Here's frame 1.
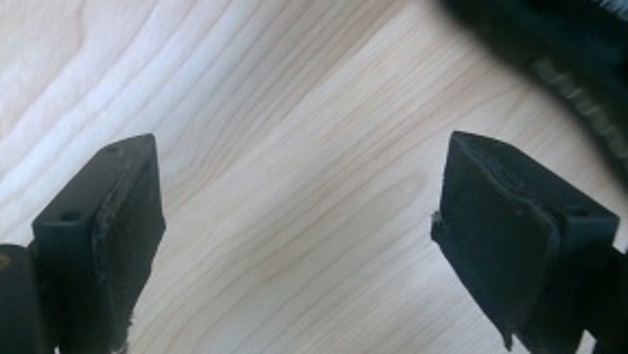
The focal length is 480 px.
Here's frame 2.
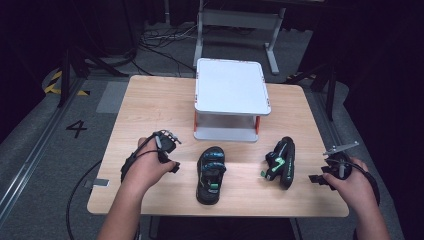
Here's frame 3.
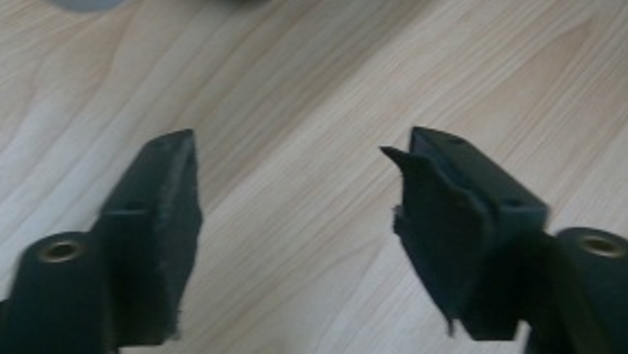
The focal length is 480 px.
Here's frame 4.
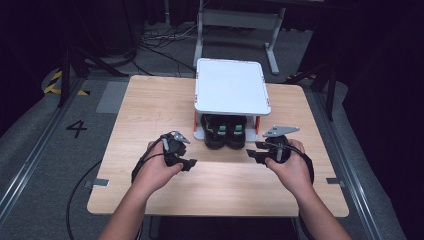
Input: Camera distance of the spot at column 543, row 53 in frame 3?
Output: About 8.3 inches
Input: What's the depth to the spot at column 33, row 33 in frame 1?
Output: About 6.8 inches
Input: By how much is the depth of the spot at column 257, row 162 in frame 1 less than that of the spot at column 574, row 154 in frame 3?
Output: 1.2 inches
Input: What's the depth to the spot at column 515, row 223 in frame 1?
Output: About 3.3 inches
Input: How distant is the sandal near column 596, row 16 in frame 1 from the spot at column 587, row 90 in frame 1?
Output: About 0.9 inches
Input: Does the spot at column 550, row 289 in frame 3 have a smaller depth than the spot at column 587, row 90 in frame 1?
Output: Yes
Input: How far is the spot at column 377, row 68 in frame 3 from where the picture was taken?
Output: About 7.6 inches
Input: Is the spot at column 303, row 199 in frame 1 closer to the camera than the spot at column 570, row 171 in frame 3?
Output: Yes
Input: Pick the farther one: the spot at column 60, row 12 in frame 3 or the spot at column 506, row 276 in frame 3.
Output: The spot at column 60, row 12 in frame 3
